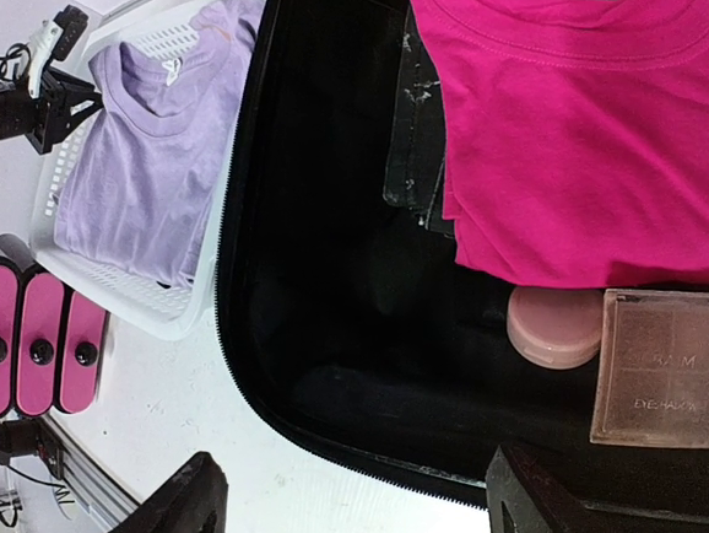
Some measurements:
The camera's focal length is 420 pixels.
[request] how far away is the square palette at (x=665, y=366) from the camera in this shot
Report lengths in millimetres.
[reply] It's about 142 mm away.
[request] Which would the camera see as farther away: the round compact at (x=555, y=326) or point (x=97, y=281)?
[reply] Point (x=97, y=281) sits farther back.
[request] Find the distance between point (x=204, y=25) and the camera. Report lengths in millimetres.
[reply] About 290 mm.
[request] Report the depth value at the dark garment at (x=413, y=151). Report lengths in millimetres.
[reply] Somewhere near 235 mm.
